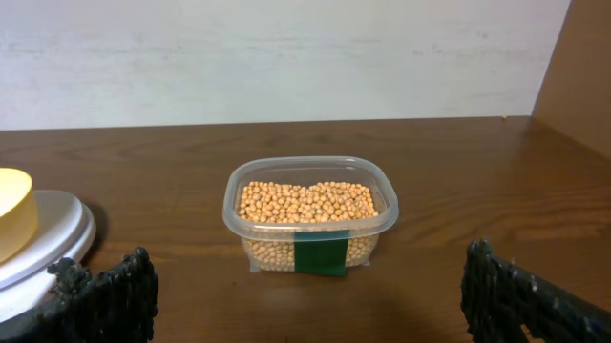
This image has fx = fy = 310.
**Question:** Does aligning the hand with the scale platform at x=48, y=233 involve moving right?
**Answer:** No.

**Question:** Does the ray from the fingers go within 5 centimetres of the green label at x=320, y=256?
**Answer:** No.

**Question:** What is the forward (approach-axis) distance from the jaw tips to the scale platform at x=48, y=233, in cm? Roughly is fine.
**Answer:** 17 centimetres.

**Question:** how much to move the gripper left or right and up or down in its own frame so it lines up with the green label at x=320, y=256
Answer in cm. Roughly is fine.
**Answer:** 1 centimetre to the right / 12 centimetres down.

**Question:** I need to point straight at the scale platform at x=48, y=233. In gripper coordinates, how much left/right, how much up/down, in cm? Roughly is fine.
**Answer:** 25 centimetres to the left / 11 centimetres down.

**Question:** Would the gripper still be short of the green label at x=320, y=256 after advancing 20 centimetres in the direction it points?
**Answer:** No.

